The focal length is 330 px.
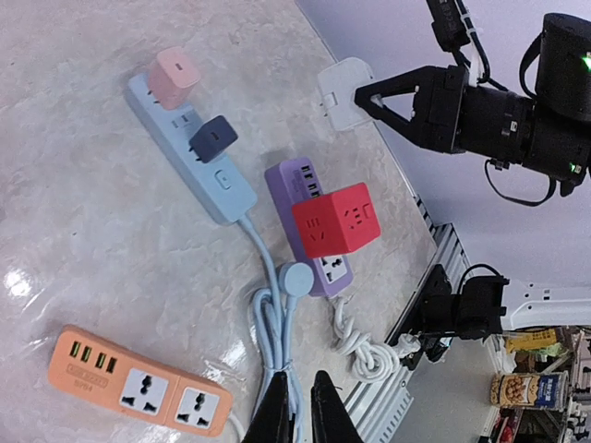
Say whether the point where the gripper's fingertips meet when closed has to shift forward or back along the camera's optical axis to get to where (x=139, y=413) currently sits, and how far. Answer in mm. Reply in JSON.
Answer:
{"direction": "forward", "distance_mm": 115}

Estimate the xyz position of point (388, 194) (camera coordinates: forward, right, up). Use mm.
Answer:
(513, 149, 45)

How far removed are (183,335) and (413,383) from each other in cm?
38.4

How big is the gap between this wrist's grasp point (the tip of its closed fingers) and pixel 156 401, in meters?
0.194

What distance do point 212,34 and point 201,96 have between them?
0.101 m

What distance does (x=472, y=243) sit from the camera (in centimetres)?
63.8

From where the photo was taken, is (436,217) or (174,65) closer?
(174,65)

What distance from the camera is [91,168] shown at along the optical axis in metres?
0.252

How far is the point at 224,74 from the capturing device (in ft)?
1.182

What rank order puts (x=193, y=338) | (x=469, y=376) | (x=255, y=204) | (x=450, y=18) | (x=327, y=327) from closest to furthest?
(x=450, y=18) < (x=193, y=338) < (x=255, y=204) < (x=327, y=327) < (x=469, y=376)

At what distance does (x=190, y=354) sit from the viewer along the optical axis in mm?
277

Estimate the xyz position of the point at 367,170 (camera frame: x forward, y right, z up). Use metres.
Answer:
(0.490, 0.109, 0.080)

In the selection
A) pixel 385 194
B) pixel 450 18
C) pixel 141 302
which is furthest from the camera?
pixel 385 194

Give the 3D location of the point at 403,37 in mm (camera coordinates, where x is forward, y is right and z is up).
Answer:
(455, 174, 301)

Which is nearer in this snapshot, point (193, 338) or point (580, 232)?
point (193, 338)

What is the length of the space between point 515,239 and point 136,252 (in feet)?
2.185

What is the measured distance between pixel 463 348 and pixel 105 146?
0.703m

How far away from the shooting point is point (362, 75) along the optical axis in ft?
0.916

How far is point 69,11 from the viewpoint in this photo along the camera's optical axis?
0.804ft

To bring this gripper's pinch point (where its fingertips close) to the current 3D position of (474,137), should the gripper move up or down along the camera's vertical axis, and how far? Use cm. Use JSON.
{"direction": "up", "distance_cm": 11.6}

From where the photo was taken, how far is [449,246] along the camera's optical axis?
2.009 feet

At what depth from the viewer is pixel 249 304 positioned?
1.070ft

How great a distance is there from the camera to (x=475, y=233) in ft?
2.035

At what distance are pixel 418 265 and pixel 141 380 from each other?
461 millimetres

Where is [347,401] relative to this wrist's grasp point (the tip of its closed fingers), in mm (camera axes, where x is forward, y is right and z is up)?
(286, 66, -185)

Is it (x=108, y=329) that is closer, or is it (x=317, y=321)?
(x=108, y=329)

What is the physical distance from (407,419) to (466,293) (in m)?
0.228
